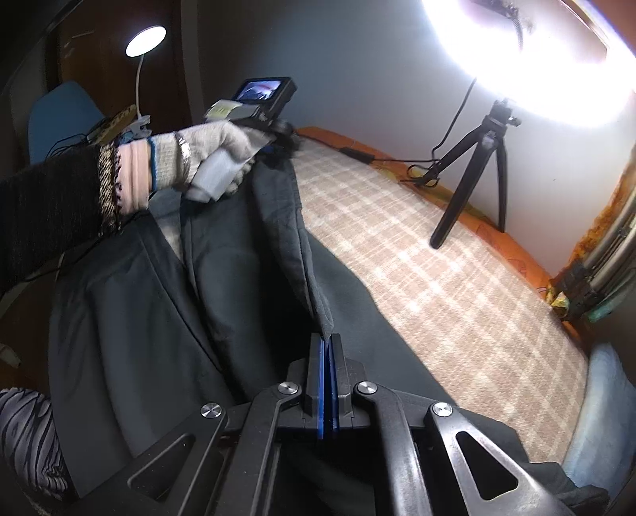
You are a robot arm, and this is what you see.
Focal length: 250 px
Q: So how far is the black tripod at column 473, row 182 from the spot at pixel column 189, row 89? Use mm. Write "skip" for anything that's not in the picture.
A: Around 1498 mm
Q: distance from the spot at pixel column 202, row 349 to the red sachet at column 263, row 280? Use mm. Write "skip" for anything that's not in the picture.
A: skip
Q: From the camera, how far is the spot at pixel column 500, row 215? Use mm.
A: Around 289 mm
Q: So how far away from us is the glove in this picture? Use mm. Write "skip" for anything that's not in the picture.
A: Around 202 mm
